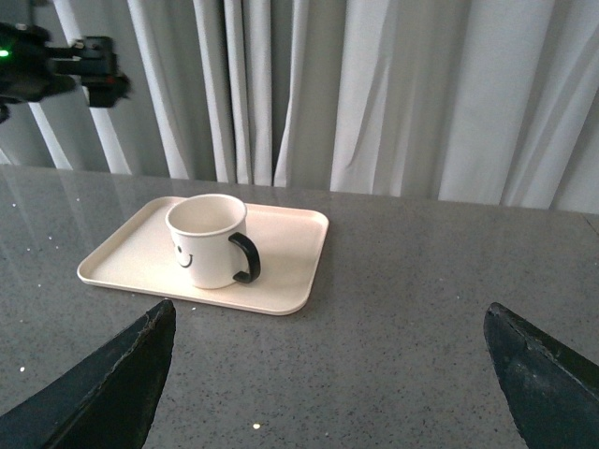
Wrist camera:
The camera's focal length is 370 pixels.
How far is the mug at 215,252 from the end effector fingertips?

0.332 metres.

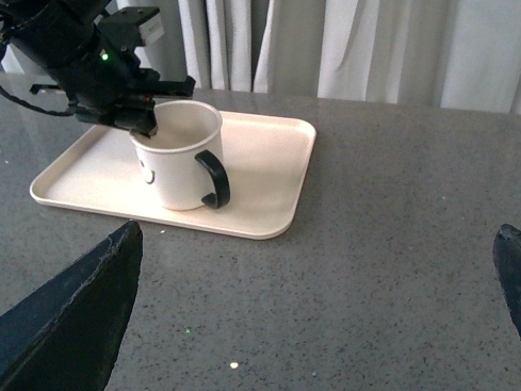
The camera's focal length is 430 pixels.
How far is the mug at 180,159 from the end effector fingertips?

0.325 metres.

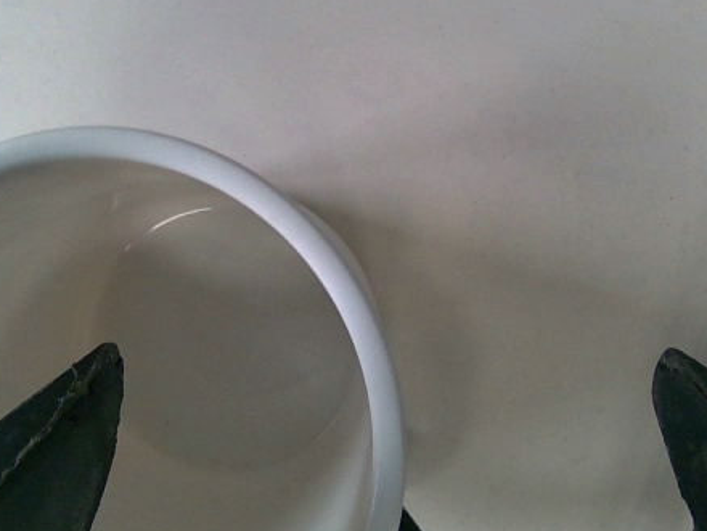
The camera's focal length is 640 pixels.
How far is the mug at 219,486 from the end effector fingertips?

0.101 metres.

